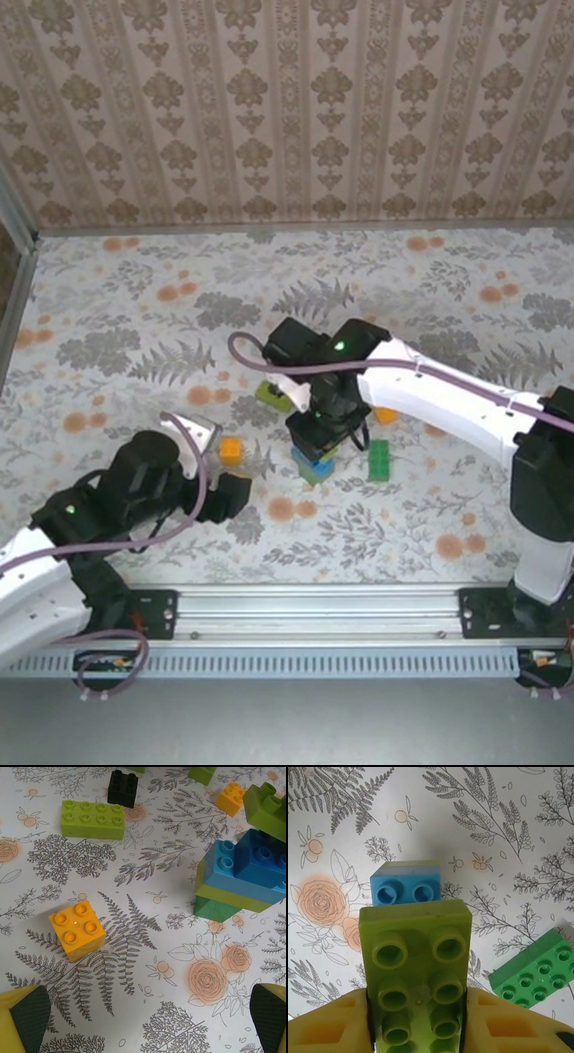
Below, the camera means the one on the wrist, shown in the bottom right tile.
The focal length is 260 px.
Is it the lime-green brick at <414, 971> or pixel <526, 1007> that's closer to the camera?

lime-green brick at <414, 971>

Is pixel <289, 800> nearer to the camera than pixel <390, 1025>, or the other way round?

pixel <390, 1025>

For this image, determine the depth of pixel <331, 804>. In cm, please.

17.6

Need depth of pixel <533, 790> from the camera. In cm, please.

17.2

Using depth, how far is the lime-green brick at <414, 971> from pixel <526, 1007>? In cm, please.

15.8

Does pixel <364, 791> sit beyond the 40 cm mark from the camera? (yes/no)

No

